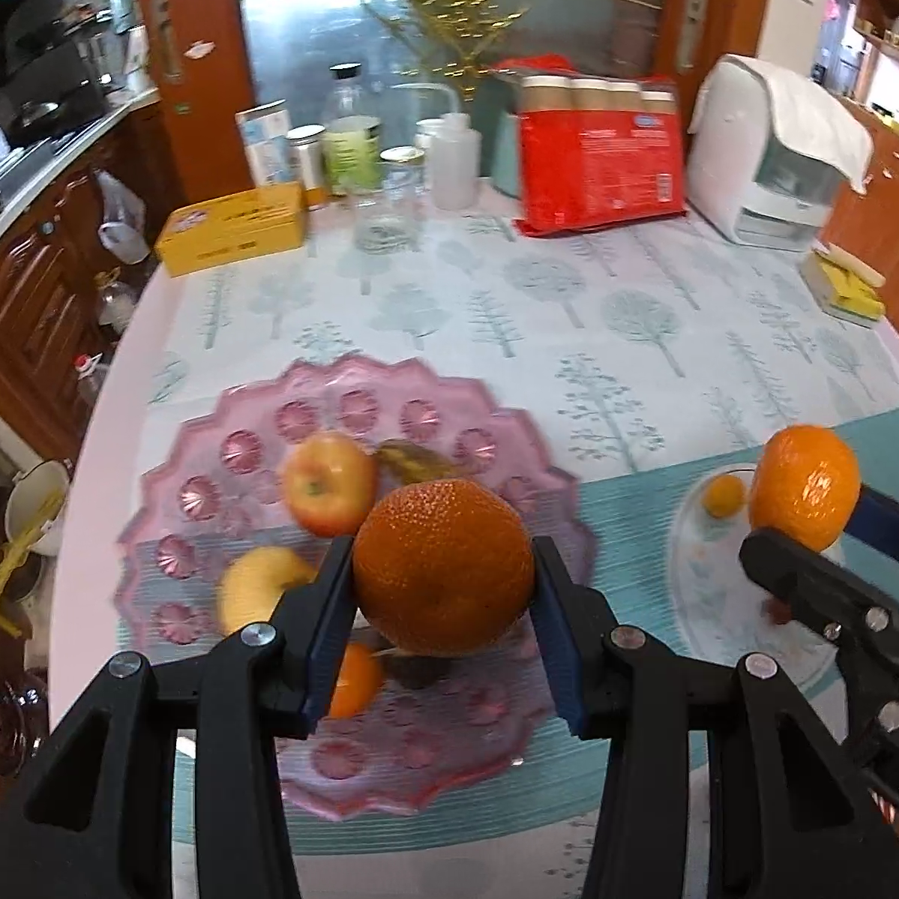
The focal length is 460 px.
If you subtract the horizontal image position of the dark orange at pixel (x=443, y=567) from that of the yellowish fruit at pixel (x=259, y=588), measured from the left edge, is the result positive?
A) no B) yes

A)

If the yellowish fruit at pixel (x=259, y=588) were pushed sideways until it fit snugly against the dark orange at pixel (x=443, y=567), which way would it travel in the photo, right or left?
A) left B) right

B)

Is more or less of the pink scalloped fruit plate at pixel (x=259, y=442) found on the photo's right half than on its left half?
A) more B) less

B)

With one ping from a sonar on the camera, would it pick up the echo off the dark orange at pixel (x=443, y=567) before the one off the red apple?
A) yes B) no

A)

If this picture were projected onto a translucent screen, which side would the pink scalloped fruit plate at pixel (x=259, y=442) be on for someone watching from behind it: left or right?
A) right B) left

A)

